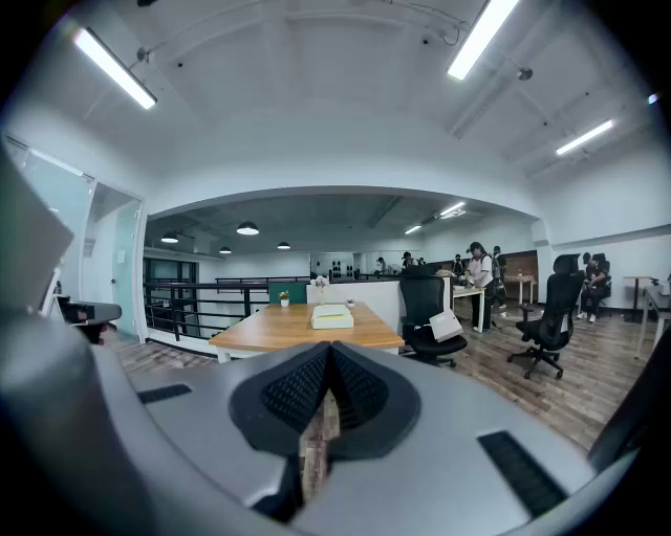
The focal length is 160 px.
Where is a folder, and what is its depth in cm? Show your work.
Location: (331, 316)
Opposite edges: (311, 316), (352, 316)
Apparent size = 352 - 311 = 41 px
Actual size ~ 24.8 cm
Depth = focal length * actual size / apparent size = 160 * 24.8 / 41 = 96.8 cm
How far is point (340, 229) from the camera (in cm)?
625.4
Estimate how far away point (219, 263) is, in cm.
627.6
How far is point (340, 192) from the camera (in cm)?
196.6
